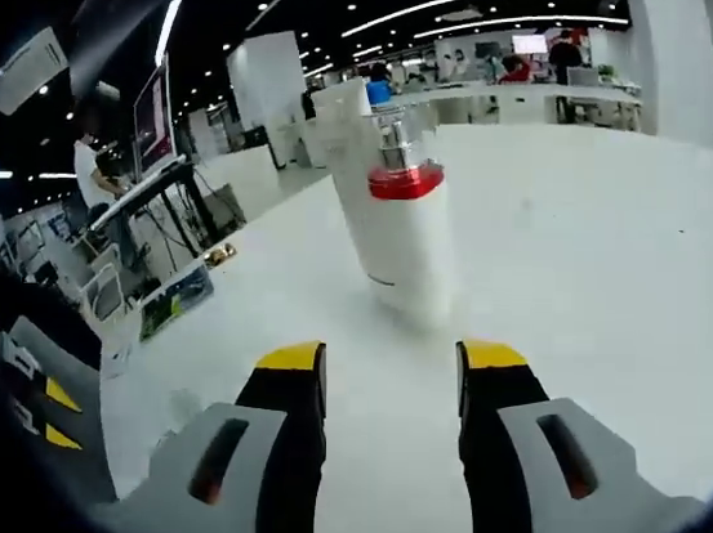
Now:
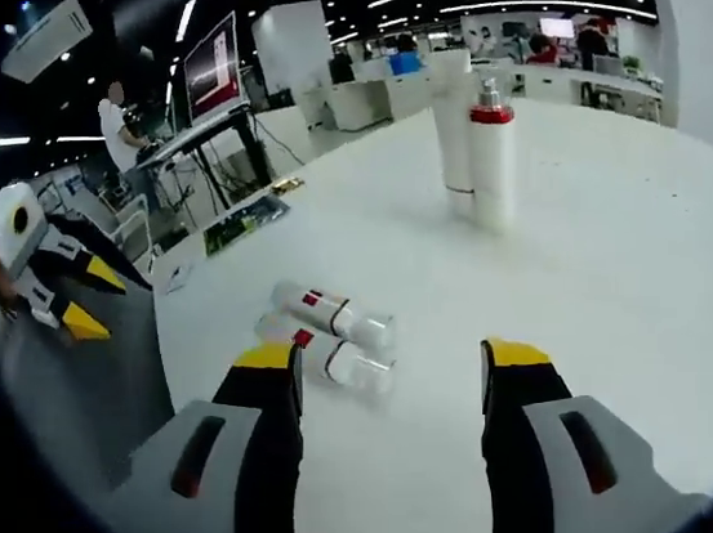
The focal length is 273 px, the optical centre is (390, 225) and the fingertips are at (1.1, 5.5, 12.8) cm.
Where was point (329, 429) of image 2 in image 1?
out of view
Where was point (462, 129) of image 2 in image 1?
[365, 203]
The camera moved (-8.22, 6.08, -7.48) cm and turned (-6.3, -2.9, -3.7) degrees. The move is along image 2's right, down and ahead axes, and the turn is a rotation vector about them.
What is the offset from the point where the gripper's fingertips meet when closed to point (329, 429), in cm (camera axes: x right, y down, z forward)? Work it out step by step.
In image 1: out of view, so can't triangulate
Depth ≈ 14.3 cm
Right of the camera ≈ -4.1 cm
Down from the camera ≈ 13.8 cm
From the fingertips = (right, down, depth) - fingertips = (-4.1, 13.8, 14.3) - (1.1, 5.5, 12.8) = (-5.2, 8.3, 1.5) cm
Is that point where the fingertips would close? no
